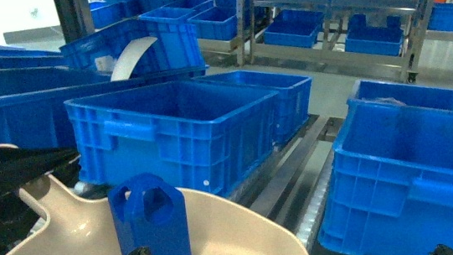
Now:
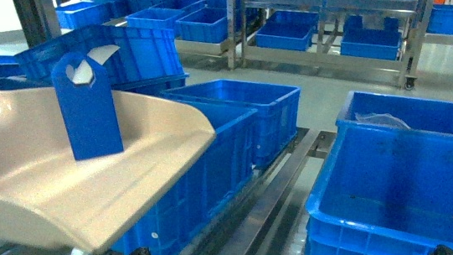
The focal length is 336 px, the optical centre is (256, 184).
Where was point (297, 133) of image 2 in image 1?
[308, 119]
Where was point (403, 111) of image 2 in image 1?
[405, 96]
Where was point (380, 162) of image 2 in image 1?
[385, 134]
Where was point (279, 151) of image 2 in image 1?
[294, 132]
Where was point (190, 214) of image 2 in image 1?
[230, 170]
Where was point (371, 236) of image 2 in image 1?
[381, 164]
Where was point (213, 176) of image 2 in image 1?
[246, 143]
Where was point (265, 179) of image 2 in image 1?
[283, 154]
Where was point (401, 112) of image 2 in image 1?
[403, 97]
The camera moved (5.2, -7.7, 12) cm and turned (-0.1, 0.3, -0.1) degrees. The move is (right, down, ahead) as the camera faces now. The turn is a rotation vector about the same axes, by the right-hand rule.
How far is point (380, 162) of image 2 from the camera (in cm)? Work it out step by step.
In image 1: (385, 134)
Lens distortion: small
Without the rotation = (385, 134) rotated by (0.1, -0.3, 0.1) degrees = (383, 134)
Parallax in y = 134 - 162 = -28 px
Pixels from centre = 134 - 184 = -50 px
Depth = (focal length × move down - pixels from centre × move ahead) / parallax = (336 × (-7.7) - (-50) × 12) / (-28) = (-2587.2 - (-600)) / (-28) = -1987.2 / (-28) = 71.0 cm
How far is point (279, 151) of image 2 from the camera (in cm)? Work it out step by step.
In image 1: (294, 132)
Lens distortion: small
Without the rotation = (294, 132) rotated by (0.1, -0.3, 0.1) degrees = (292, 131)
Parallax in y = 131 - 151 = -20 px
Pixels from centre = 131 - 184 = -53 px
Depth = (focal length × move down - pixels from centre × move ahead) / parallax = (336 × (-7.7) - (-53) × 12) / (-20) = (-2587.2 - (-636)) / (-20) = -1951.2 / (-20) = 97.6 cm
